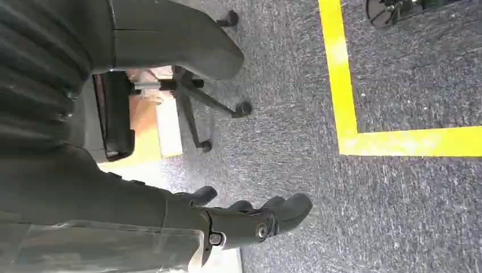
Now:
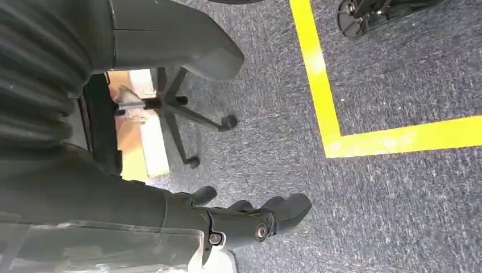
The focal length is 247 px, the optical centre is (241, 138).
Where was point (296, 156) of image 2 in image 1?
[309, 149]
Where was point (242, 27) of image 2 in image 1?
[264, 10]
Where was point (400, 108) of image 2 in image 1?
[426, 108]
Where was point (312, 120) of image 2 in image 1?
[328, 114]
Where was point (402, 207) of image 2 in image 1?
[416, 214]
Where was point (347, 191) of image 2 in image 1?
[358, 190]
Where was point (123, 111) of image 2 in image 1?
[139, 90]
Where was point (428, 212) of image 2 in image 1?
[444, 222]
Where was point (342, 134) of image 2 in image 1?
[359, 131]
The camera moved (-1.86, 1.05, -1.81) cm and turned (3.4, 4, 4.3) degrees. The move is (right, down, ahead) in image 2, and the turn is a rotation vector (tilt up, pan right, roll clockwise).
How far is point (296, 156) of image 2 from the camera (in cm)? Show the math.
Same point in image 1: (309, 149)
Lens distortion: small
With the camera's turn undone = (309, 149) rotated by (-3.4, -4, -4.3) degrees = (292, 159)
Shift in x = 292 - 296 = -4 px, too small to triangulate
Depth ≈ 87.7 cm
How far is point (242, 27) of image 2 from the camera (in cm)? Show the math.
Same point in image 1: (264, 10)
Lens distortion: small
With the camera's turn undone = (264, 10) rotated by (-3.4, -4, -4.3) degrees = (237, 28)
Shift in x = 237 - 242 = -5 px, too small to triangulate
Depth ≈ 94.4 cm
